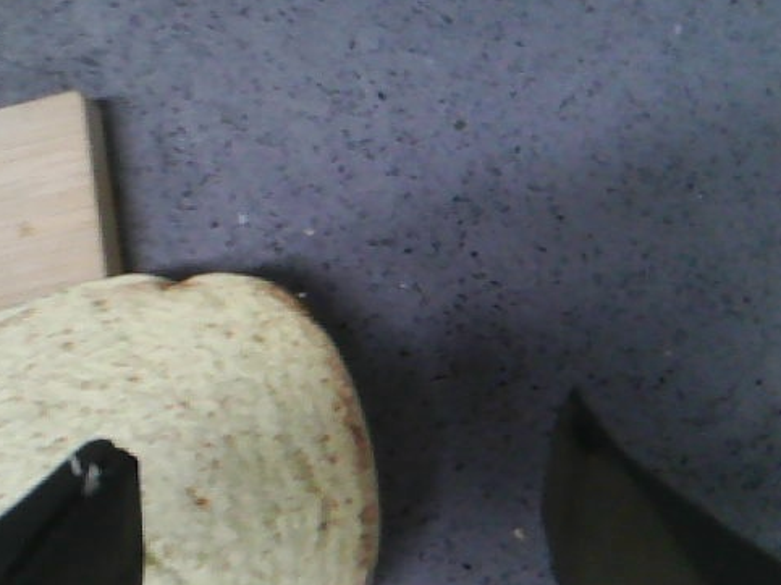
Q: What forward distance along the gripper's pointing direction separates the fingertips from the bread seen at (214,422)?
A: 3.4 inches
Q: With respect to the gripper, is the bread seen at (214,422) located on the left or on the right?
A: left
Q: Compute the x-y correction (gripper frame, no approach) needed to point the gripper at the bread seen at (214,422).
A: 1.3 inches left / 1.6 inches down
